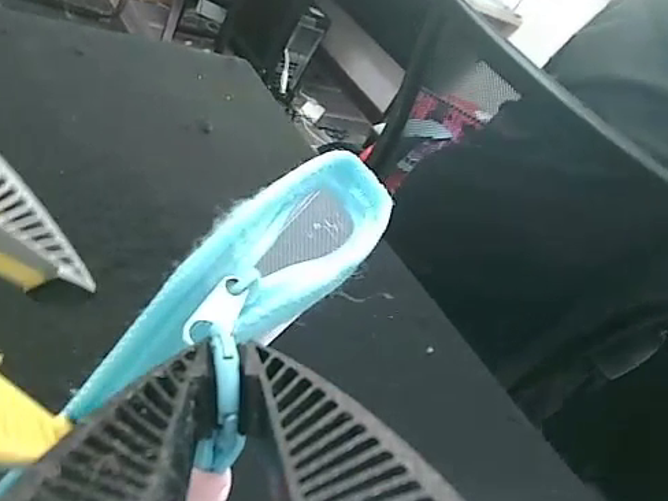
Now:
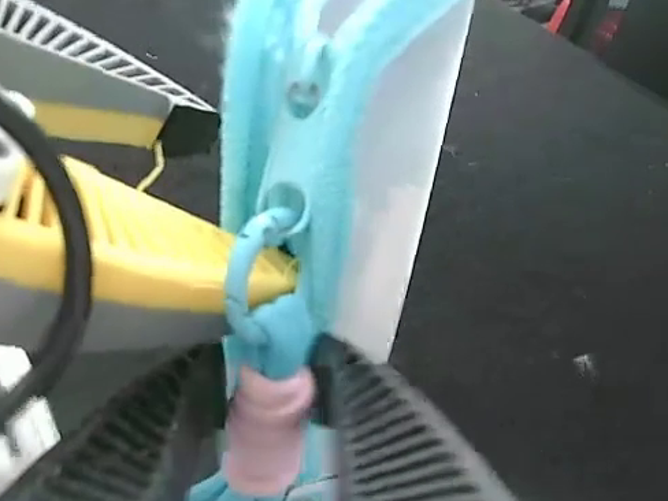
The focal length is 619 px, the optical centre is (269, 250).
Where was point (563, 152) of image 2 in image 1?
hidden
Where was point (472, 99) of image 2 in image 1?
hidden
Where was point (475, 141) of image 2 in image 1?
hidden
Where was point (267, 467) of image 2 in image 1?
out of view
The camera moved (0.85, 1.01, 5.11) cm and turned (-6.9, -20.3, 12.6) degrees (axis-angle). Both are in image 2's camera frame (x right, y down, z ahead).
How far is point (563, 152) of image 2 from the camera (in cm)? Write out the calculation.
In image 1: hidden, so can't triangulate
Estimated depth ≈ 39.5 cm
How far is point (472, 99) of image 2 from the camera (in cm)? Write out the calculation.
In image 1: hidden, so can't triangulate
Estimated depth ≈ 42.9 cm
